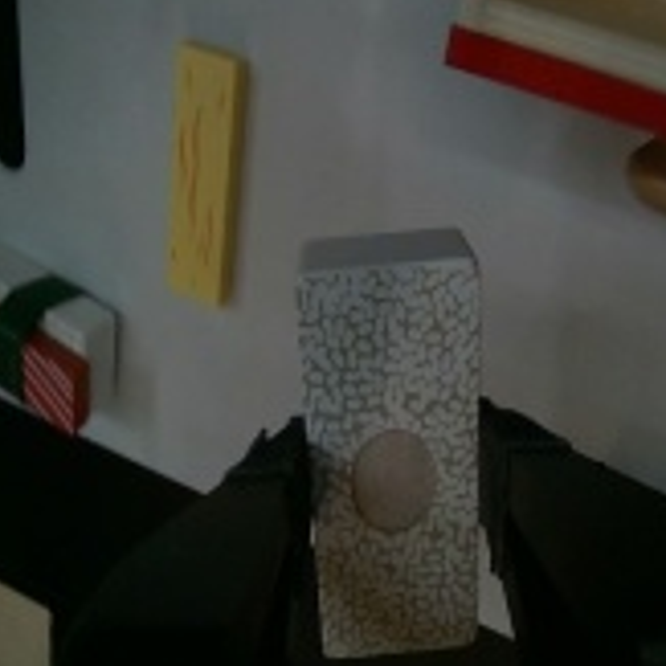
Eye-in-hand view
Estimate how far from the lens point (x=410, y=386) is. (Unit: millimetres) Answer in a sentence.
Point (x=410, y=386) is at a depth of 127 millimetres.
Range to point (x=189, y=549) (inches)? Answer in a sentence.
Relative to the camera, point (x=189, y=549) sits at a depth of 3.5 inches.
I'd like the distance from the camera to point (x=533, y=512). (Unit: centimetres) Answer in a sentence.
The camera sees point (x=533, y=512) at a depth of 10.3 centimetres.
